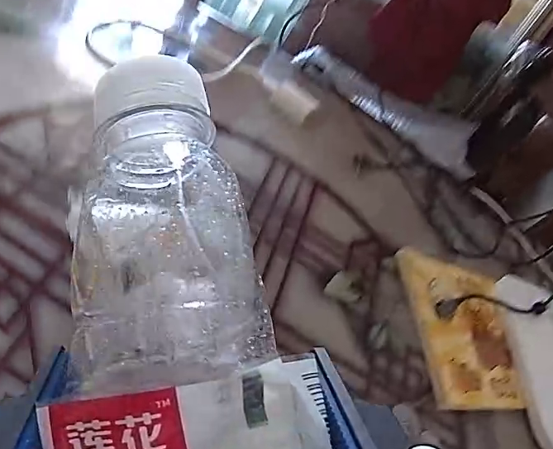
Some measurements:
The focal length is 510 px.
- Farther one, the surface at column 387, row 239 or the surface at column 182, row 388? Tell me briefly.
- The surface at column 387, row 239, by depth.
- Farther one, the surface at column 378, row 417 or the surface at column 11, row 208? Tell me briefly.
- The surface at column 11, row 208, by depth.
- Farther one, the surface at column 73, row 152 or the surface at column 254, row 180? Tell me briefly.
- The surface at column 254, row 180, by depth.
